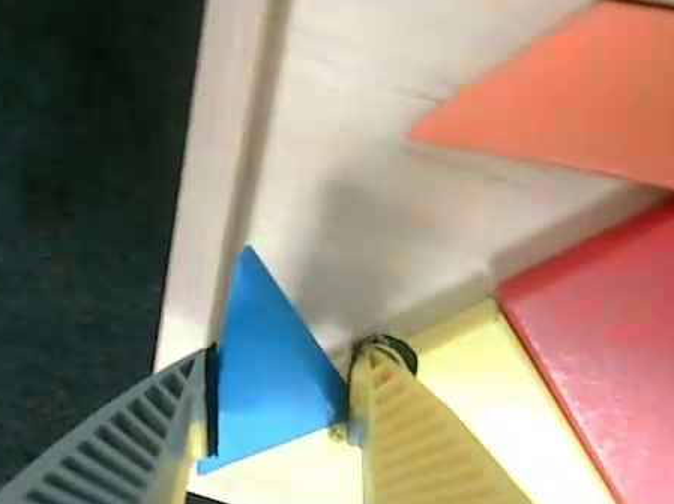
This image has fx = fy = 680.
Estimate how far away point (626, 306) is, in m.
0.113
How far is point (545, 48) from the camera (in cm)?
10.5
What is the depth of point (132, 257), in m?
0.137
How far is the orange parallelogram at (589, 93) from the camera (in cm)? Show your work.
Real span ≈ 2.5 cm
Endpoints: (576, 168), (606, 0)
Apparent span = √((606 - 576)² + (168 - 0)²) = 171 px
Distance = focal length · real span / apparent span = 680 · 2.5 / 171 = 9.9 cm
